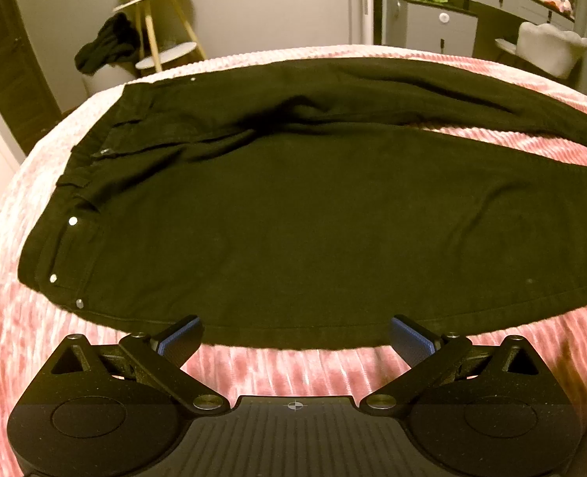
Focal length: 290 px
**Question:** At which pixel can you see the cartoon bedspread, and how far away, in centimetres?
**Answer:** No cartoon bedspread in this image.

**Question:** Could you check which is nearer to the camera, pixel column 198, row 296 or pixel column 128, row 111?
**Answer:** Pixel column 198, row 296.

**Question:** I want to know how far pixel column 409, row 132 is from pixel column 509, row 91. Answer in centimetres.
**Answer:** ~25.2 centimetres.

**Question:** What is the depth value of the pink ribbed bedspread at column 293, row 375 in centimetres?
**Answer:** ~17.0 centimetres.

